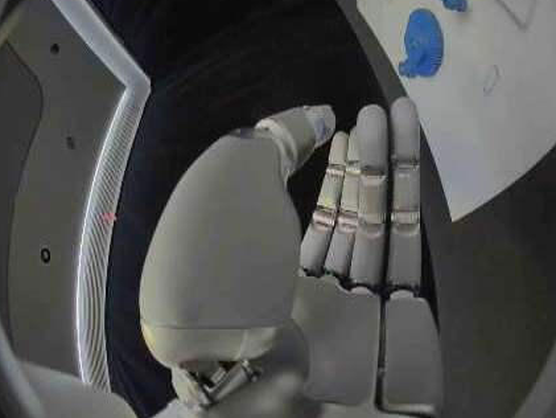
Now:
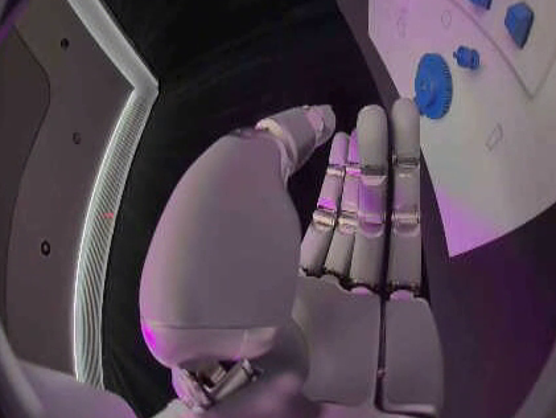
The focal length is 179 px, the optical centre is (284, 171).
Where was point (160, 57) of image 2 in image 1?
[151, 55]
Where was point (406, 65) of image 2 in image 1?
[395, 28]
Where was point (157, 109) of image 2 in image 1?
[150, 106]
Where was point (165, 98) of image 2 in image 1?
[158, 94]
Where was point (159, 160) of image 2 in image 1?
[154, 157]
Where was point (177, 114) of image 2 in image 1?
[171, 109]
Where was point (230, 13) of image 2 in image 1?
[219, 5]
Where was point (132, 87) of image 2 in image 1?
[124, 86]
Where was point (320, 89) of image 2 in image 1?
[312, 72]
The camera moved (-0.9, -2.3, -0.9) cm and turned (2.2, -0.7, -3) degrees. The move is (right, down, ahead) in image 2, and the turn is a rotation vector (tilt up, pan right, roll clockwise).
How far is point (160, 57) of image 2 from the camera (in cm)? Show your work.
Same point in image 1: (151, 55)
Lens distortion: too large to triangulate
Depth by eye ≈ 131.4 cm
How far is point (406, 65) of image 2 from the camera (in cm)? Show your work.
Same point in image 1: (395, 28)
Lens distortion: too large to triangulate
Depth by eye ≈ 21.2 cm
